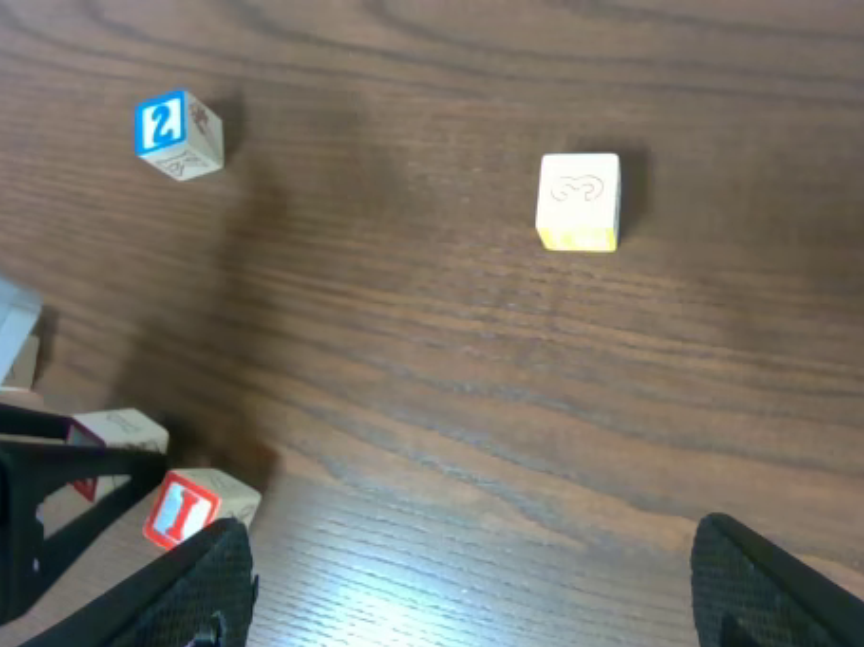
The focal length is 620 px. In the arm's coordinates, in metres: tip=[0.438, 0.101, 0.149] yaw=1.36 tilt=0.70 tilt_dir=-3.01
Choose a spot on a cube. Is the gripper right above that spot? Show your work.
Cube: at (580, 177)
Going straight down, the gripper lands at: (573, 513)
Offset right in the picture ≈ 0.010 m
Offset up in the picture ≈ 0.127 m
Picture right, in the arm's axes = (cos(yaw), sin(yaw)) = (cos(1.36), sin(1.36)) = (0.209, 0.978)
Picture up, in the arm's axes = (-sin(yaw), cos(yaw)) = (-0.978, 0.209)
Move = offset right × picture right + offset up × picture up = 0.010 × (0.209, 0.978) + 0.127 × (-0.978, 0.209) = (-0.122, 0.036) m
Target = tip + move = (0.438, 0.101) + (-0.122, 0.036) = (0.316, 0.137) m
Length of the move = √((-0.122)² + 0.036²) = 0.127 m
Lined up (within 0.02 m)? 0.127 ≥ 0.02, so no
